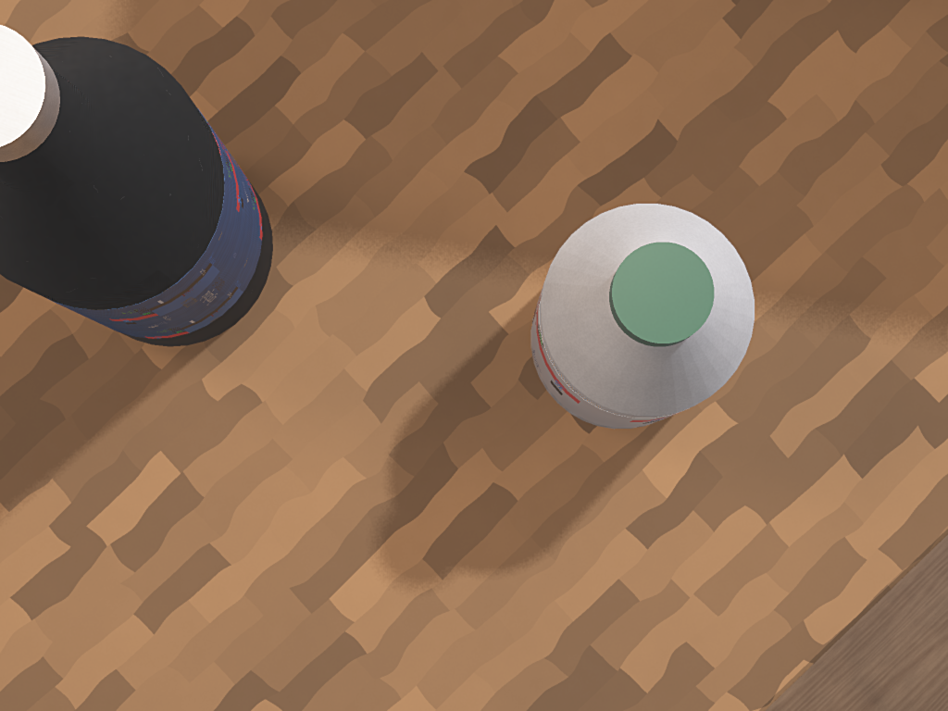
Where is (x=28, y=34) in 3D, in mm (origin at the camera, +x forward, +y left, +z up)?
(777, 170, 122)

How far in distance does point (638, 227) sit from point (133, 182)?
166 mm

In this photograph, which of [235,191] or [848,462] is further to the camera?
[848,462]

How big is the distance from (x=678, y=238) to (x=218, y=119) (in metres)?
0.223

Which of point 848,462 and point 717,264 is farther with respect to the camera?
point 848,462

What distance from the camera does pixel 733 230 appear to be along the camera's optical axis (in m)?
0.771

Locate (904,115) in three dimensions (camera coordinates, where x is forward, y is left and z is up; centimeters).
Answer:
(77.4, -16.4, 9.1)

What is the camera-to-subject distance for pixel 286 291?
2.525ft

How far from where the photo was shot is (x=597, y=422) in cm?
74.3

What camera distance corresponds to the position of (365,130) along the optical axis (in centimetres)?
77.4

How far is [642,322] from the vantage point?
1.952 ft

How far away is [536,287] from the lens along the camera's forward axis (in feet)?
2.526

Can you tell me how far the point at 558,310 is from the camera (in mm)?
640

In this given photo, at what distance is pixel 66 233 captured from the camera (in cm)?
55.1

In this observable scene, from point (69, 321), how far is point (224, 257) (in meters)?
0.135

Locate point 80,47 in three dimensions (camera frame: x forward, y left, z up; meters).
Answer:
(0.573, 0.111, 0.087)

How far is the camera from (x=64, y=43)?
1.901ft

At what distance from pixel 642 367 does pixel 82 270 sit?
0.173 m

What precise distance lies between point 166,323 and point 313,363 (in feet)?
0.312

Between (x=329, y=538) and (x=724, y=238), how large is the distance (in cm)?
20.6

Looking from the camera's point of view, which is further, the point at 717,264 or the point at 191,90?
the point at 191,90
